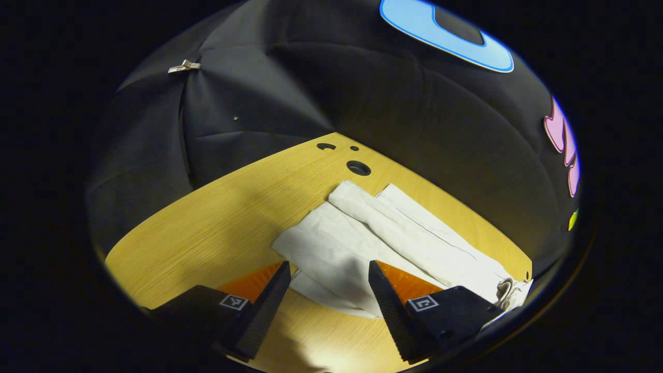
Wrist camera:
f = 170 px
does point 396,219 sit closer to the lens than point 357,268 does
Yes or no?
No.
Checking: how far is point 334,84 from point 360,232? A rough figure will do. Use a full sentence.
The vector from point 334,84 to point 360,232 has a length of 14 inches.
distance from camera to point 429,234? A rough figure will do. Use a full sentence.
In camera coordinates, point 429,234 has a depth of 9 inches.
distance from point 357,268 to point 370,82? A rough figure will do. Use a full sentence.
The 3D distance between point 357,268 and point 370,82 comes to 15 inches.
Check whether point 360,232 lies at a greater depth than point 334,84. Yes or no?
No.
